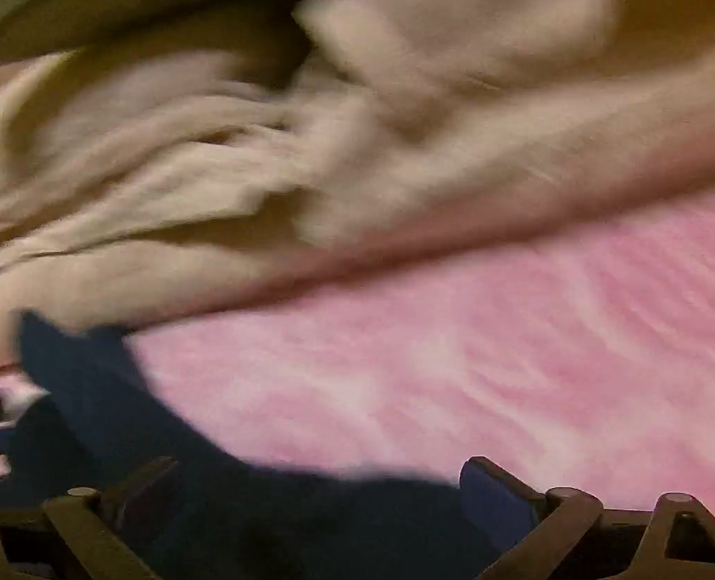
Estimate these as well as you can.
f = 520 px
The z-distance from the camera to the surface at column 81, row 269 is 31 centimetres.
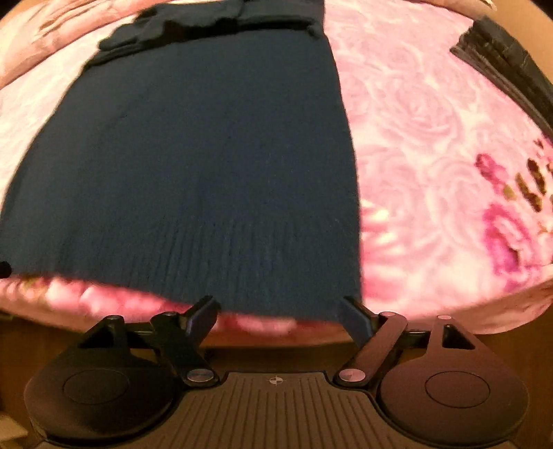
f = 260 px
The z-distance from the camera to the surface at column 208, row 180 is 20 centimetres.
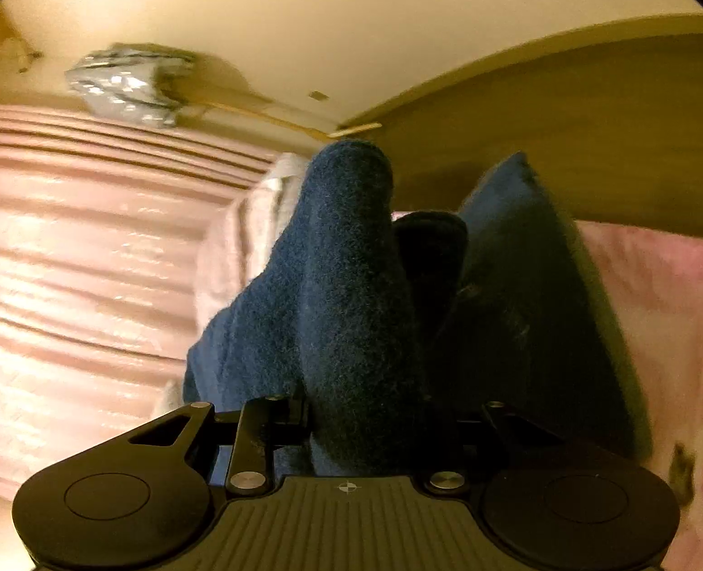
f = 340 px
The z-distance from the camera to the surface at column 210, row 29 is 98 centimetres.
